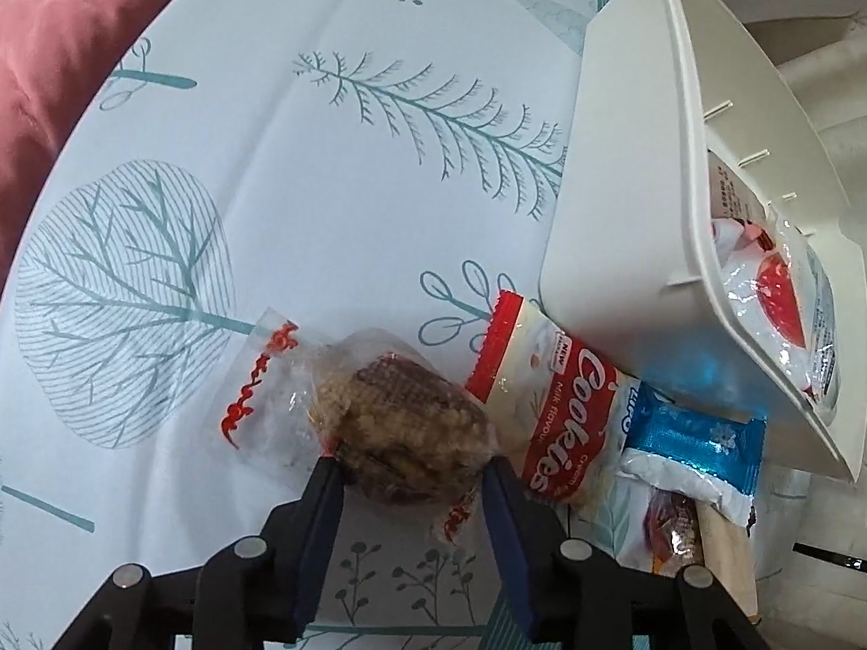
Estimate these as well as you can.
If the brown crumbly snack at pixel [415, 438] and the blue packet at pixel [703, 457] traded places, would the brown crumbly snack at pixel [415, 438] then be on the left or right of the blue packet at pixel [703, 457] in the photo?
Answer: right
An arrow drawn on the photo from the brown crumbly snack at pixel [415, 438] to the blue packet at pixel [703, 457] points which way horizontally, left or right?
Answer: right
